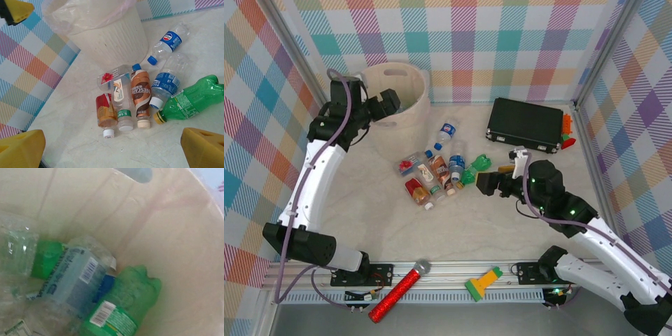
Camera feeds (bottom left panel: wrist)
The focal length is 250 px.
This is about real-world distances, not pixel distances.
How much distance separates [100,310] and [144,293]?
63 millimetres

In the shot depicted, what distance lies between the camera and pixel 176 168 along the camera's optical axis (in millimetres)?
282

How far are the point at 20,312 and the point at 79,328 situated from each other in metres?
0.077

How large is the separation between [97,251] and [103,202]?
6.8 centimetres

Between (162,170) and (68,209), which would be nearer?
(162,170)

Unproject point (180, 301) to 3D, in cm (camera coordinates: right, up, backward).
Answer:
(8.1, -5.9, -28.9)

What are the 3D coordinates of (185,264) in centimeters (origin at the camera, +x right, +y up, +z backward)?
(8.8, -1.5, -29.8)

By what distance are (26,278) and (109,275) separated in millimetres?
128

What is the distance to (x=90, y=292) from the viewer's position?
0.325 m

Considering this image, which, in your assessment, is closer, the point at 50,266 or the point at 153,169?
the point at 153,169

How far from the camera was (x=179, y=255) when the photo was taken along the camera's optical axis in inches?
12.11

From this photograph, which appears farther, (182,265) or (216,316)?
(182,265)

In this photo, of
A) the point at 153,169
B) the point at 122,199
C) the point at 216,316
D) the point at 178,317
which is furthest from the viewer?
the point at 122,199

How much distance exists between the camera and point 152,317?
1.070ft

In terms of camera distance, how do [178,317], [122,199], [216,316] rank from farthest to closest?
[122,199] → [178,317] → [216,316]

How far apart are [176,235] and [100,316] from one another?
13.4 centimetres

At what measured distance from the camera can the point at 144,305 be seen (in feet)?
1.038

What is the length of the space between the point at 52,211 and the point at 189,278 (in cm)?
20.4

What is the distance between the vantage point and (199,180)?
0.269 meters

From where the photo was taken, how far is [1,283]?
29.1 centimetres

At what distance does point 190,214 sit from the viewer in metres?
0.284

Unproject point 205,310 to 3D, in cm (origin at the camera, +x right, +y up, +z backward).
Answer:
(9.0, -5.6, -23.2)

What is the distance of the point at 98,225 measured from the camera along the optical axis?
384 millimetres
